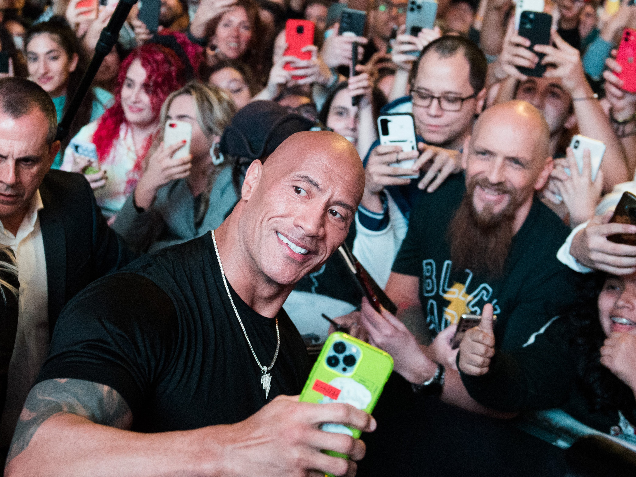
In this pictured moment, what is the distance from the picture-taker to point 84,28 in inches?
163

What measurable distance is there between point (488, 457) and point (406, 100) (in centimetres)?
208

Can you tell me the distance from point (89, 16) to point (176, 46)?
75cm

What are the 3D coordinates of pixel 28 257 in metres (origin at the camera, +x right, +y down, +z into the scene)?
(-1.00, 0.07, 1.99)

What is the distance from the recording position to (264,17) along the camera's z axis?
4707 millimetres

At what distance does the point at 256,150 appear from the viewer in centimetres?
272

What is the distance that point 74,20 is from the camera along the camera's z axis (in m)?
4.11

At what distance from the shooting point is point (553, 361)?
2109 mm

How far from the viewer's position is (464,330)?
6.96 feet

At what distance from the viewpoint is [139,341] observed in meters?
1.11

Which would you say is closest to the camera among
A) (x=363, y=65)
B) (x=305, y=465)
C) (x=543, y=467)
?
(x=305, y=465)

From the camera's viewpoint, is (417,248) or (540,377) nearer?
(540,377)

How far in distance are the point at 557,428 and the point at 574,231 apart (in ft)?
2.49

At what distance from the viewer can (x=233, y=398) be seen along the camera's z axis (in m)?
1.30

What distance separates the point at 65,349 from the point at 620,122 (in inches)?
119

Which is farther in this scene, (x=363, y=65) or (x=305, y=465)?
(x=363, y=65)

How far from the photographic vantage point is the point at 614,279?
211 centimetres

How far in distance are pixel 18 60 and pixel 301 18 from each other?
7.60 ft

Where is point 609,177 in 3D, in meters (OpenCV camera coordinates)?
(1.43, -0.30, 2.83)

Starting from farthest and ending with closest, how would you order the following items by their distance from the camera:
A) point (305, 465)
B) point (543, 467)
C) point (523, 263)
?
point (523, 263)
point (543, 467)
point (305, 465)

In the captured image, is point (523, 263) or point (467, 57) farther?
point (467, 57)

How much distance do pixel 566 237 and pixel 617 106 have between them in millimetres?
1036

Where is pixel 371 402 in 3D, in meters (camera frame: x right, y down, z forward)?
(0.09, 0.29, 1.03)
